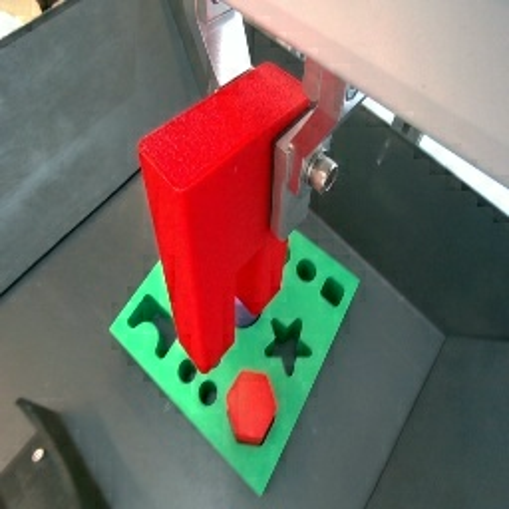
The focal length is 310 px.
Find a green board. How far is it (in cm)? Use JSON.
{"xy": [317, 293], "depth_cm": 40.2}
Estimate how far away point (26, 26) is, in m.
0.447
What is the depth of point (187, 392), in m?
0.354
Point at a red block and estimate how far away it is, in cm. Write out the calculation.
Position in the image: (251, 406)
Edge pixels: (227, 407), (275, 407)
Span in pixels = 275 - 227 = 48 px
Physical span ~ 4.6 cm
Distance = focal length * physical span / span in pixels = 310 * 4.6 / 48 = 29.7 cm
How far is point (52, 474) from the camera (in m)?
0.358
